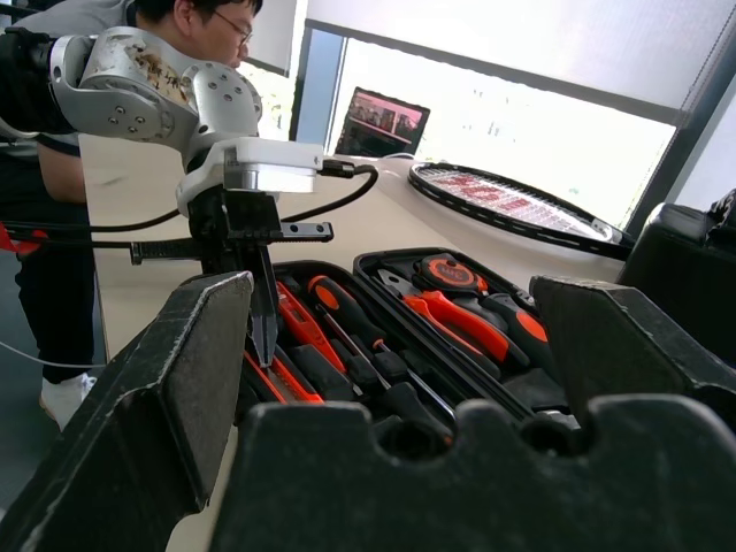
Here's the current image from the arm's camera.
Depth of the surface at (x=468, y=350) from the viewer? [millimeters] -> 299 mm.
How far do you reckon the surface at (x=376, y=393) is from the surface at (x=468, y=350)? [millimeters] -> 73 mm.
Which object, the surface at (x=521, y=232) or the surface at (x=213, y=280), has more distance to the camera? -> The surface at (x=521, y=232).
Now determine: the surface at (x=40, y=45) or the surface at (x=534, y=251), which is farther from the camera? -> The surface at (x=534, y=251).
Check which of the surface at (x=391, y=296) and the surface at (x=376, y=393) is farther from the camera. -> The surface at (x=391, y=296).
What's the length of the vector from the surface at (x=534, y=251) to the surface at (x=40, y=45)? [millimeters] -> 515 mm.
